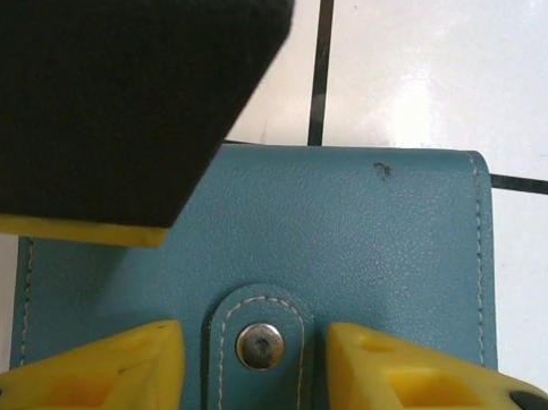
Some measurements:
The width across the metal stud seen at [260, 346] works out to 0.010 m.
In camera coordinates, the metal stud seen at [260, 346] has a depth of 0.093 m.
